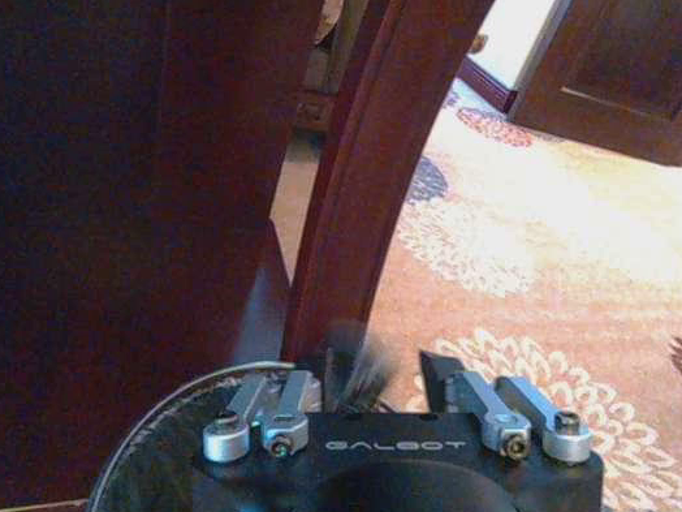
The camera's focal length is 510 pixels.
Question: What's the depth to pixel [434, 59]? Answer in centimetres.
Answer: About 33.1 cm from the camera.

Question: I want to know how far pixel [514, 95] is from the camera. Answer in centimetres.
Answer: Looks like 190.1 cm.

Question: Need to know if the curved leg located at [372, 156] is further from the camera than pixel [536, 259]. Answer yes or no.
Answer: no

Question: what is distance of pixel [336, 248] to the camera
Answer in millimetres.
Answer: I'd say 407 mm.

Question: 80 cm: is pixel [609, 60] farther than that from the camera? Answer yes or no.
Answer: yes

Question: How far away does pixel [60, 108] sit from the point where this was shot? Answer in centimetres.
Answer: I'd say 61.3 cm.

